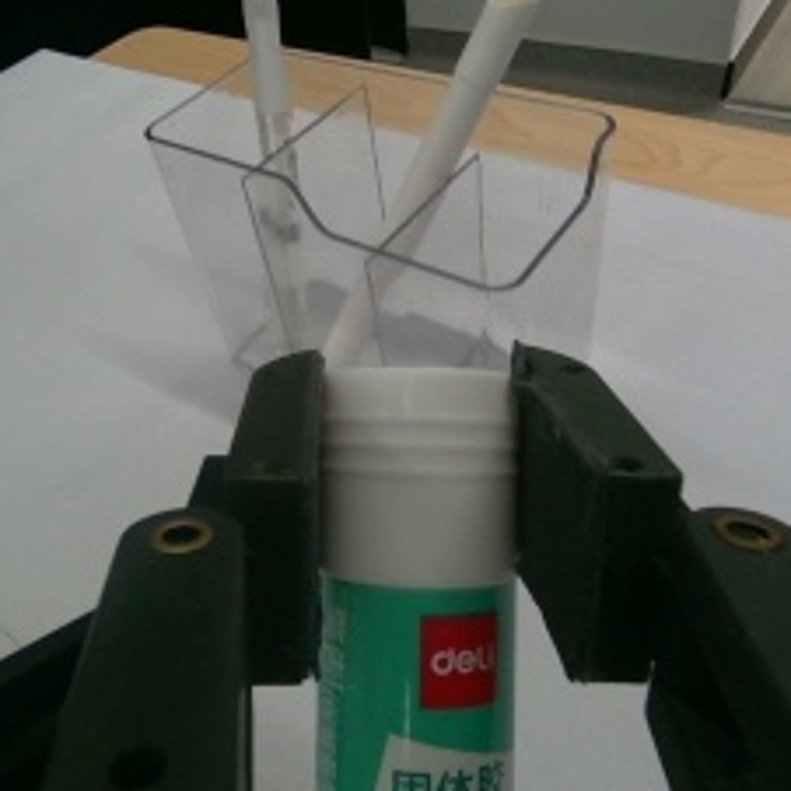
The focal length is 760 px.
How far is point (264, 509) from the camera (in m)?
0.07
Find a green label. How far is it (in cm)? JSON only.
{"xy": [418, 642], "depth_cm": 8.8}
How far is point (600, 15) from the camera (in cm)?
157.3
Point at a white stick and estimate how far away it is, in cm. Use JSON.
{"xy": [512, 5], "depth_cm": 19.4}
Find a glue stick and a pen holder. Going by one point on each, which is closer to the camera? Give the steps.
Glue stick: at (418, 421), depth ≈ 8.9 cm
Pen holder: at (477, 292), depth ≈ 18.4 cm
Compare the depths: 8.9 < 18.4
Answer: glue stick
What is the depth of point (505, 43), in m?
0.20
